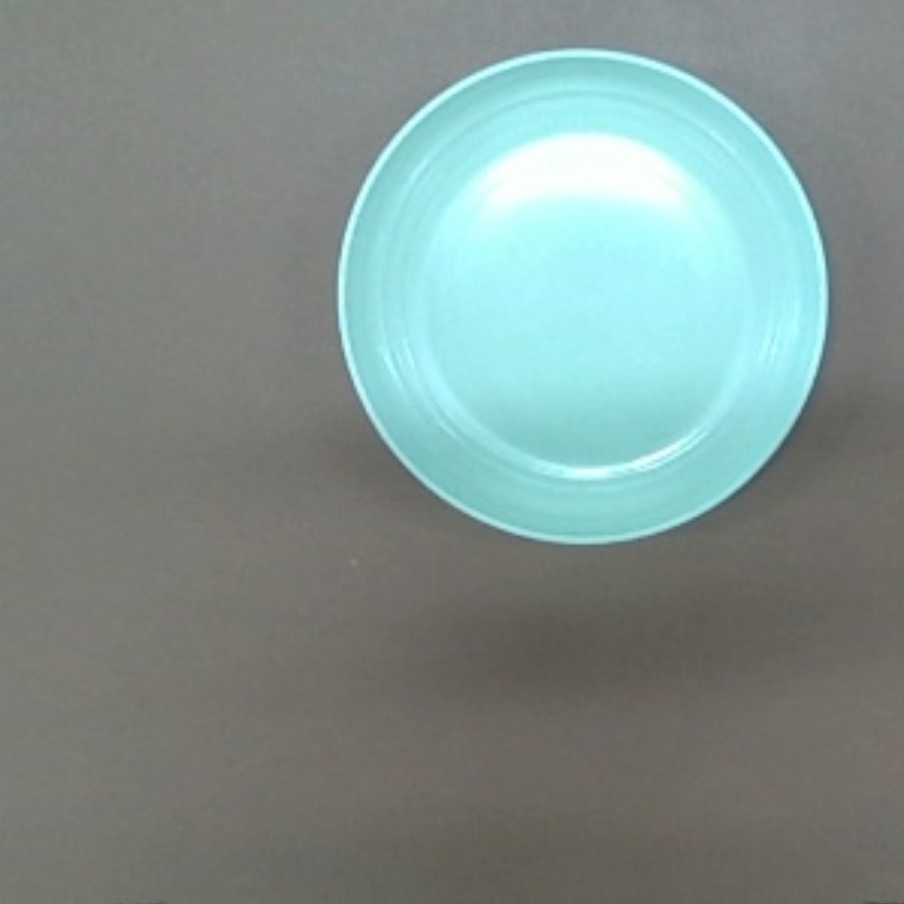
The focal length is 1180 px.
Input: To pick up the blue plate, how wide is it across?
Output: about 19.6 centimetres
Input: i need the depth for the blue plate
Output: about 48.6 centimetres
